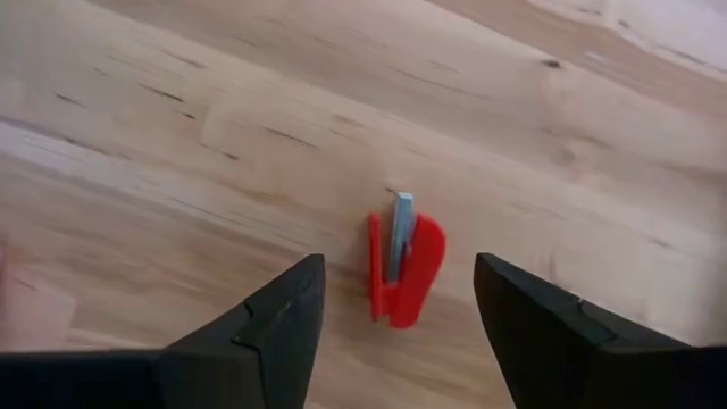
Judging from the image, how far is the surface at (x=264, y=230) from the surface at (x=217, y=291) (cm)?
Estimated: 2.7 centimeters.

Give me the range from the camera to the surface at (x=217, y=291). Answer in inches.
Roughly 5.1 inches.

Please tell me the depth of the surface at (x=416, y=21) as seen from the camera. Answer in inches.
It's 5.4 inches away.

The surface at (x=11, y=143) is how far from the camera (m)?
I'd estimate 0.119 meters.

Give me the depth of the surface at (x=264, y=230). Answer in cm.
I'd estimate 13.2 centimeters.

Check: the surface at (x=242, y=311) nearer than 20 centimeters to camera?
Yes

